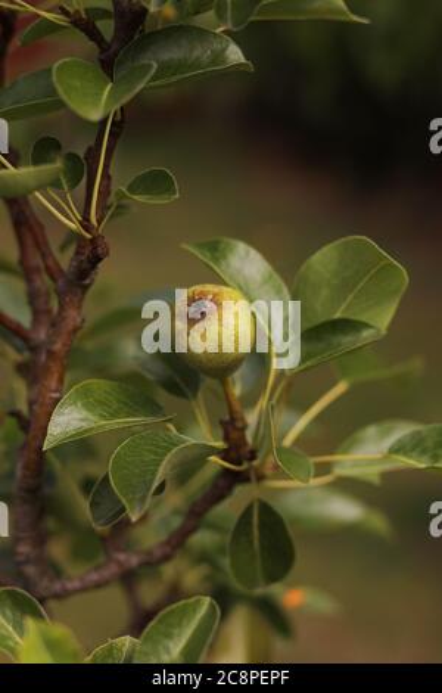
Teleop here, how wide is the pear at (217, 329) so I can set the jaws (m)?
0.032 m

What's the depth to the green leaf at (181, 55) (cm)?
65.8 cm

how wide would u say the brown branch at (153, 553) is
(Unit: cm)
0.8 cm

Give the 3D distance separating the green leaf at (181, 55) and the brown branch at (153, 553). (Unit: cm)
23.8 cm

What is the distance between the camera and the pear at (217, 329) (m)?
0.694 m

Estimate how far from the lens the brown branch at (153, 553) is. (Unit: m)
0.782 m

